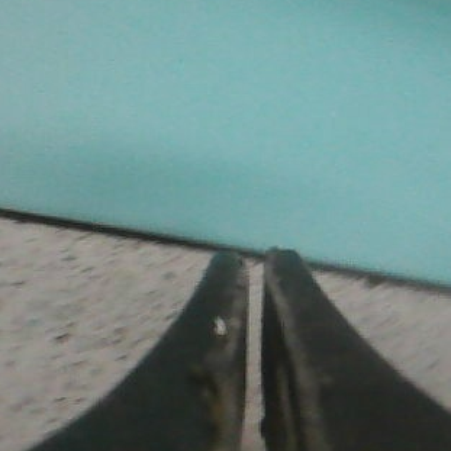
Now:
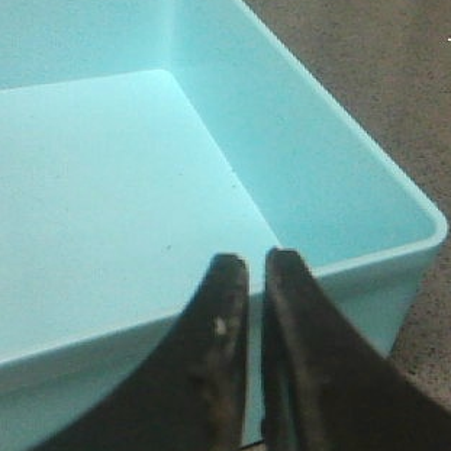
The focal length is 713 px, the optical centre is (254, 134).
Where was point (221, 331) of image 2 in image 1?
on the gripper
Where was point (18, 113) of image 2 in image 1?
out of view
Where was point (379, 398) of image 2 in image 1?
on the gripper
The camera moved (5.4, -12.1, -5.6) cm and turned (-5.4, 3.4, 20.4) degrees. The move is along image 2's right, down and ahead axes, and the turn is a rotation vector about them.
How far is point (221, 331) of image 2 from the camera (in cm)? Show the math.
Same point in image 1: it moves with the camera, so can't triangulate
Depth ≈ 8.4 cm
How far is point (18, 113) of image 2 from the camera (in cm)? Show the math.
Same point in image 1: out of view, so can't triangulate
Depth ≈ 46.3 cm
